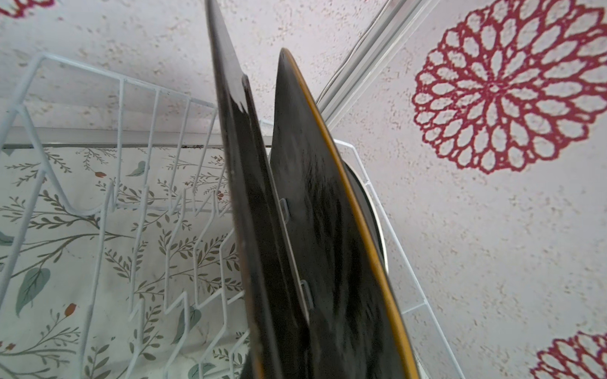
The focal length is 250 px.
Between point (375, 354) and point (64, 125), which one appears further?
point (64, 125)

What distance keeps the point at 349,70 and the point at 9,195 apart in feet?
1.503

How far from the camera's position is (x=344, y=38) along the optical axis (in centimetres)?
40.2

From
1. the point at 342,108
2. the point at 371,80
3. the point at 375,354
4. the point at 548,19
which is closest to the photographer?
the point at 375,354

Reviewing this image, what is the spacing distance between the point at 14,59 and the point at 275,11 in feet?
0.877

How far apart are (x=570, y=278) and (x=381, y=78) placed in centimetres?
35.8

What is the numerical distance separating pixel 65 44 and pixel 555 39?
0.526 meters

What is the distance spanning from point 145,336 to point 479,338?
1.435ft

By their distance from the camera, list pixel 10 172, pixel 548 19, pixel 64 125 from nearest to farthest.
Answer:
pixel 10 172 → pixel 64 125 → pixel 548 19

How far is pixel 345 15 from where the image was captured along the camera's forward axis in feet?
1.206

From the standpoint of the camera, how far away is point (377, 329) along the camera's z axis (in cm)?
9.7

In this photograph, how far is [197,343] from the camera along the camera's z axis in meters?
0.227

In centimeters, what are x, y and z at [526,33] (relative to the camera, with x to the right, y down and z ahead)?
(27.3, -18.0, 31.2)

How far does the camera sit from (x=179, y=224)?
0.274 m

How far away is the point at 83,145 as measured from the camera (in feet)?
0.875

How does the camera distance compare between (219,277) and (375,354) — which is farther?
(219,277)

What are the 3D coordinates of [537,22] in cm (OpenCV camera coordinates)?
(27.9, -18.7, 30.5)

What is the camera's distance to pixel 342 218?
12.0cm

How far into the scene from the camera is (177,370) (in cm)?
20.9

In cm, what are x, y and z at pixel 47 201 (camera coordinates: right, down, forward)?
(-23.3, 1.0, 21.9)

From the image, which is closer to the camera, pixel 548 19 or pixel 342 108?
pixel 548 19

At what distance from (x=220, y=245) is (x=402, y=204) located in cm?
30.9

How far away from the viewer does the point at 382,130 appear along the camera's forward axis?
0.450m
